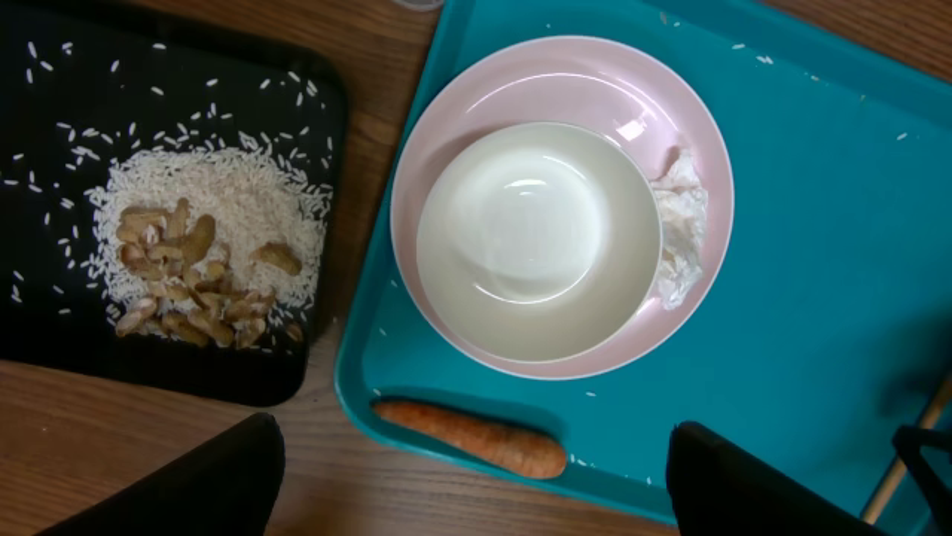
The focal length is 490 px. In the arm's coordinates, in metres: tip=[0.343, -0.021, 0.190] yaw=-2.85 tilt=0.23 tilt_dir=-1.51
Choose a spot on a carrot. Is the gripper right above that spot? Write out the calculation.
Carrot: at (513, 447)
Going straight down, the gripper lands at: (458, 254)
Error right in the image ≈ 0.033 m
Error up in the image ≈ -0.117 m
Image right, in the arm's axes = (cos(yaw), sin(yaw)) = (cos(-2.85), sin(-2.85)) = (-0.958, -0.287)
Image up, in the arm's axes = (-sin(yaw), cos(yaw)) = (0.287, -0.958)
Move = error right × image right + error up × image up = 0.033 × (-0.958, -0.287) + (-0.117) × (0.287, -0.958) = (-0.065, 0.103) m
New position = tip + move = (0.343, -0.021) + (-0.065, 0.103) = (0.278, 0.082) m
Distance to move = √((-0.065)² + 0.103²) = 0.122 m
Lined up (within 0.02 m)? 0.122 ≥ 0.02, so no
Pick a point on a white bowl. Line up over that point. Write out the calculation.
White bowl: at (540, 228)
Going straight down, the gripper lands at: (458, 254)
Error right in the image ≈ 0.046 m
Error up in the image ≈ 0.014 m
Image right, in the arm's axes = (cos(yaw), sin(yaw)) = (cos(-2.85), sin(-2.85)) = (-0.958, -0.287)
Image up, in the arm's axes = (-sin(yaw), cos(yaw)) = (0.287, -0.958)
Move = error right × image right + error up × image up = 0.046 × (-0.958, -0.287) + 0.014 × (0.287, -0.958) = (-0.040, -0.027) m
New position = tip + move = (0.343, -0.021) + (-0.040, -0.027) = (0.303, -0.048) m
Distance to move = √((-0.040)² + (-0.027)²) = 0.048 m
Lined up before moving (within 0.02 m)? 0.048 ≥ 0.02, so no
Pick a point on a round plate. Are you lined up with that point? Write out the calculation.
Round plate: at (586, 82)
Going straight down, the gripper lands at: (458, 254)
Error right in the image ≈ 0.066 m
Error up in the image ≈ 0.093 m
Image right, in the arm's axes = (cos(yaw), sin(yaw)) = (cos(-2.85), sin(-2.85)) = (-0.958, -0.287)
Image up, in the arm's axes = (-sin(yaw), cos(yaw)) = (0.287, -0.958)
Move = error right × image right + error up × image up = 0.066 × (-0.958, -0.287) + 0.093 × (0.287, -0.958) = (-0.037, -0.108) m
New position = tip + move = (0.343, -0.021) + (-0.037, -0.108) = (0.306, -0.129) m
Distance to move = √((-0.037)² + (-0.108)²) = 0.114 m
Lined up (within 0.02 m)? 0.114 ≥ 0.02, so no
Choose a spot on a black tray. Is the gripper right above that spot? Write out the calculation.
Black tray: at (81, 96)
Going straight down, the gripper lands at: (458, 254)
Error right in the image ≈ -0.202 m
Error up in the image ≈ 0.084 m
Image right, in the arm's axes = (cos(yaw), sin(yaw)) = (cos(-2.85), sin(-2.85)) = (-0.958, -0.287)
Image up, in the arm's axes = (-sin(yaw), cos(yaw)) = (0.287, -0.958)
Move = error right × image right + error up × image up = -0.202 × (-0.958, -0.287) + 0.084 × (0.287, -0.958) = (0.218, -0.022) m
New position = tip + move = (0.343, -0.021) + (0.218, -0.022) = (0.561, -0.043) m
Distance to move = √(0.218² + (-0.022)²) = 0.219 m
Lined up (within 0.02 m)? 0.219 ≥ 0.02, so no
